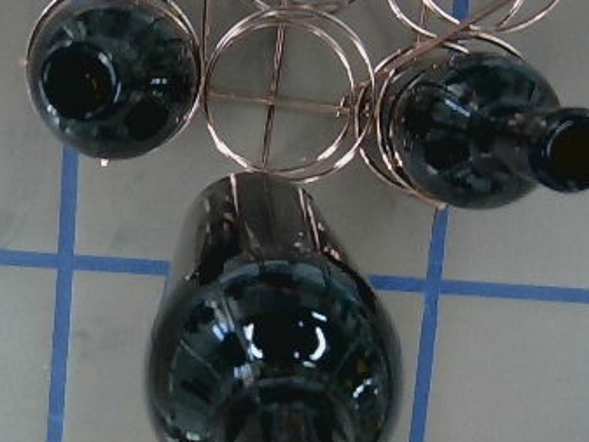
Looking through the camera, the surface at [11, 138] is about 0.49 m away.
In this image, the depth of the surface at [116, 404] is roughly 0.52 m.
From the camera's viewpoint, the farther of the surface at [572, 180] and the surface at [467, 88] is the surface at [467, 88].
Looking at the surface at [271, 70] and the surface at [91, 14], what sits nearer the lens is the surface at [91, 14].
